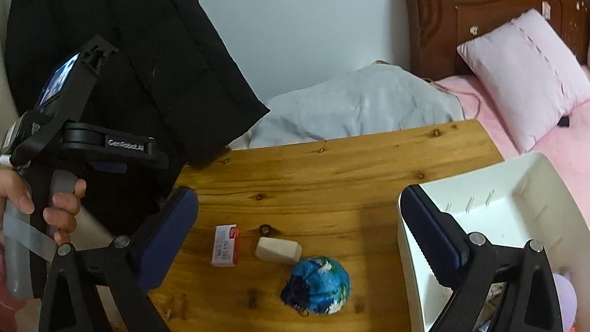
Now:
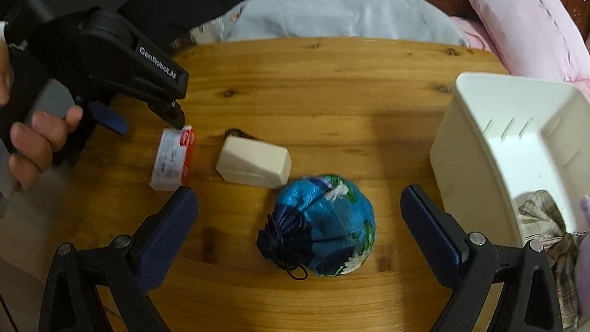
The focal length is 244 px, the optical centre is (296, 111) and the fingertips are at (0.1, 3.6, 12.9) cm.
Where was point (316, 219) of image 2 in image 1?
[312, 283]
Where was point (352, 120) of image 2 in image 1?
[346, 214]
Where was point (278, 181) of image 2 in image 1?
[293, 261]
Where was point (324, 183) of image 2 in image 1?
[317, 262]
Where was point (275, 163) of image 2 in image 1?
[290, 251]
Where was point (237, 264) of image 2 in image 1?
[270, 308]
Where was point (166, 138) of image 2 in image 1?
[219, 232]
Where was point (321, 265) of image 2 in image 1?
[316, 308]
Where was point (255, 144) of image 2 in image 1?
[277, 240]
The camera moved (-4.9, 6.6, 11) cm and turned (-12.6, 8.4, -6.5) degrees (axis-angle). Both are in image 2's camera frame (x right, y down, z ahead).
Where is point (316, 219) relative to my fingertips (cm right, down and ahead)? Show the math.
In image 1: (312, 283)
Lens distortion: large, but it has little effect on this depth
Without the rotation = (312, 283) rotated by (12.6, -8.4, 6.5) degrees = (262, 212)
Shift in x = 262 - 316 = -54 px
Pixels from centre = 262 - 296 = -34 px
Depth = (focal length * move right - pixels from centre * move ahead) / shift = (244 * (-4.9) - (-34) * 11) / (-54) = (-1195.6 - (-374)) / (-54) = -821.6 / (-54) = 15.2 cm
Right of the camera: about 1.3 cm
Down from the camera: about 7.3 cm
Offset = (right, down, depth) - fingertips = (1.3, 7.3, 15.2) - (0.1, 3.6, 12.9) = (1.2, 3.7, 2.3) cm
Between the fingers? no
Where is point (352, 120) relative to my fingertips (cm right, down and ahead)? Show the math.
In image 1: (346, 214)
Lens distortion: small
Without the rotation = (346, 214) rotated by (12.6, -8.4, 6.5) degrees = (299, 157)
Shift in x = 299 - 352 = -53 px
Pixels from centre = 299 - 296 = 3 px
Depth = (focal length * move right - pixels from centre * move ahead) / shift = (244 * (-4.9) - 3 * 11) / (-53) = (-1195.6 - 33) / (-53) = -1228.6 / (-53) = 23.2 cm
Right of the camera = (x - centre x) * depth / focal length = (352 - 296) * 23.2 / 244 = 5.3 cm
Down from the camera = (y - centre y) * depth / focal length = (120 - 111) * 23.2 / 244 = 0.9 cm
Offset = (right, down, depth) - fingertips = (5.3, 0.9, 23.2) - (0.1, 3.6, 12.9) = (5.2, -2.7, 10.3) cm
Between the fingers? no
